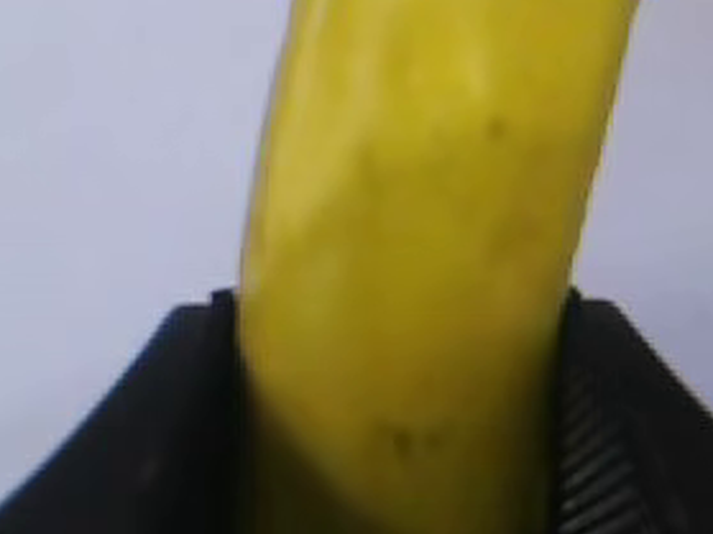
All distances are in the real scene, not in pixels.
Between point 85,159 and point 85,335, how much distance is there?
43mm

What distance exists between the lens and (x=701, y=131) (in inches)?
12.18

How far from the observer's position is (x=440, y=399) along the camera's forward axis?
0.107m

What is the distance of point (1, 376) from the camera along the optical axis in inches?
12.18

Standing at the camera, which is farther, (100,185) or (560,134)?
(100,185)

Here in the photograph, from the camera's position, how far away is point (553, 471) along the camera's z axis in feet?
0.370

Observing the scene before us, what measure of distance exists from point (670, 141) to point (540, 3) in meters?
0.217

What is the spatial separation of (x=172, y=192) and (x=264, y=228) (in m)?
0.197

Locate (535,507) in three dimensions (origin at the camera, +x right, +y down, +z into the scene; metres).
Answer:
(0.016, 0.021, 0.114)

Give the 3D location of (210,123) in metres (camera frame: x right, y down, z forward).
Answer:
(-0.035, -0.034, 0.299)

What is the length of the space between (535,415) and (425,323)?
14mm

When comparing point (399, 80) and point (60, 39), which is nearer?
point (399, 80)

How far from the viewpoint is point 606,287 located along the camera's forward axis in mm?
316

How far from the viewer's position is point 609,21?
0.106 meters

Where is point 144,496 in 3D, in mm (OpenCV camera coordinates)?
(-14, 15, 86)

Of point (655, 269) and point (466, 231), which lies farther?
point (655, 269)

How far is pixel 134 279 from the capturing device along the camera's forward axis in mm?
307

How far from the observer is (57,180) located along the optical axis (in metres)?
0.300

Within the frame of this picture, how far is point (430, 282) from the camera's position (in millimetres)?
105
